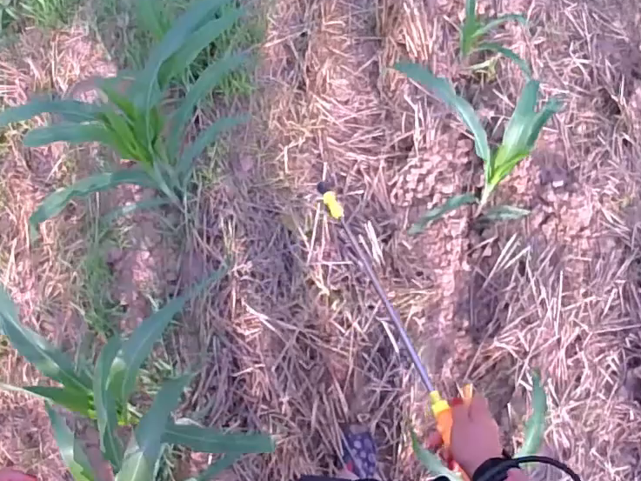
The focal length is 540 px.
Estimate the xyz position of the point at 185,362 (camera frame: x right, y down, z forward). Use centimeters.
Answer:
(-31.8, 28.1, 121.0)

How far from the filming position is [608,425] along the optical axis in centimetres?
115.0

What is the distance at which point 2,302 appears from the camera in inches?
31.12

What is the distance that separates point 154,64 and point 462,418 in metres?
0.840

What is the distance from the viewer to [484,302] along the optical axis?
125.8cm

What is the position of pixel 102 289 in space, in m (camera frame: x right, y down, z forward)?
(-0.525, 0.103, 1.212)

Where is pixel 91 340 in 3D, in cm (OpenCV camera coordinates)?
(-54.6, 22.3, 117.4)

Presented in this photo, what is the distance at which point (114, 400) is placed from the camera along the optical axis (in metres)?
0.828

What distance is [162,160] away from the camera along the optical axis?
1.191 metres

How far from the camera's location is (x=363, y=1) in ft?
4.907

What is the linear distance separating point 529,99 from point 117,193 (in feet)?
3.311

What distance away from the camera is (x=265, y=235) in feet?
4.285

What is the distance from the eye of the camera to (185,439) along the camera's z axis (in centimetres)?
87.3

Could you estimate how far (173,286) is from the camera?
1.301 m
